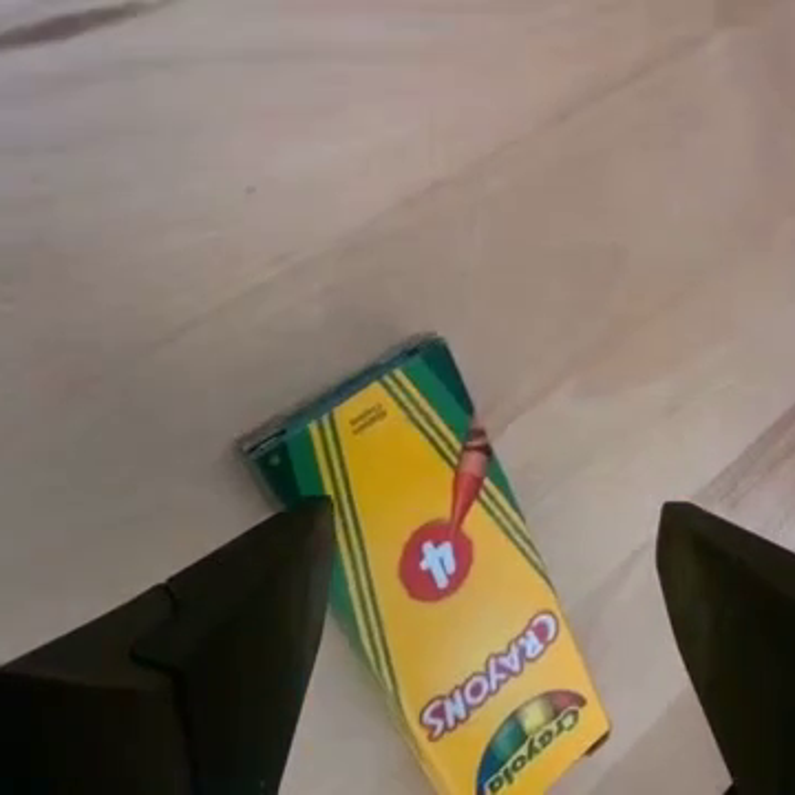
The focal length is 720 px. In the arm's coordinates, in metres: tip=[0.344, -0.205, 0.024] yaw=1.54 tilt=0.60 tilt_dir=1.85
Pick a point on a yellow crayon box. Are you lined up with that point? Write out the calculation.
Yellow crayon box: at (429, 564)
Where the gripper would land if lowered vertically: (420, 496)
Offset right in the image ≈ 0.002 m
Offset up in the image ≈ -0.013 m
Image right, in the arm's axes = (cos(yaw), sin(yaw)) = (cos(1.54), sin(1.54)) = (0.031, 1.000)
Image up, in the arm's axes = (-sin(yaw), cos(yaw)) = (-1.000, 0.031)
Move = offset right × image right + offset up × image up = 0.002 × (0.031, 1.000) + (-0.013) × (-1.000, 0.031) = (0.013, 0.002) m
Target = tip + move = (0.344, -0.205) + (0.013, 0.002) = (0.357, -0.203) m
Length of the move = √(0.013² + 0.002²) = 0.013 m
Lined up (within 0.02 m)? 0.013 < 0.02, so yes
